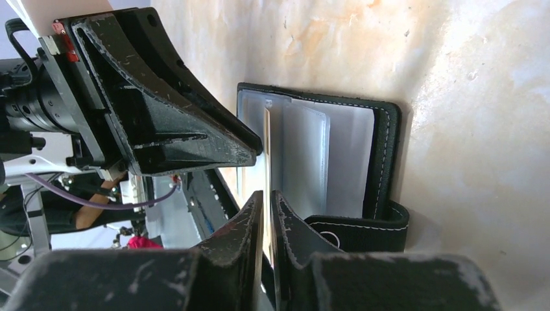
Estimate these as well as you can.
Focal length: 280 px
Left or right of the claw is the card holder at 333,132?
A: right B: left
A
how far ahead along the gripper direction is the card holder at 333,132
15 millimetres
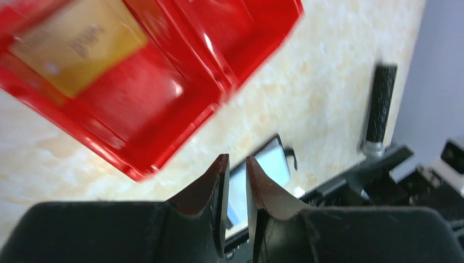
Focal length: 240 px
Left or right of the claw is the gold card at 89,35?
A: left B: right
A
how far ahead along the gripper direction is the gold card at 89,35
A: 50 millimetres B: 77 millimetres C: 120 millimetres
C
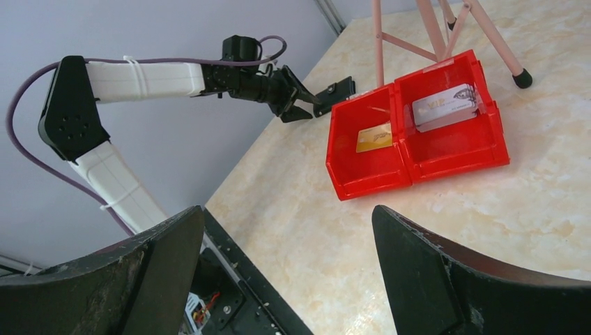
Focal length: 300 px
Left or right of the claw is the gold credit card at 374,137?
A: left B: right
B
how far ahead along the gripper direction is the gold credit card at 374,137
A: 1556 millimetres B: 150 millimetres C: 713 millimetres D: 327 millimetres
D
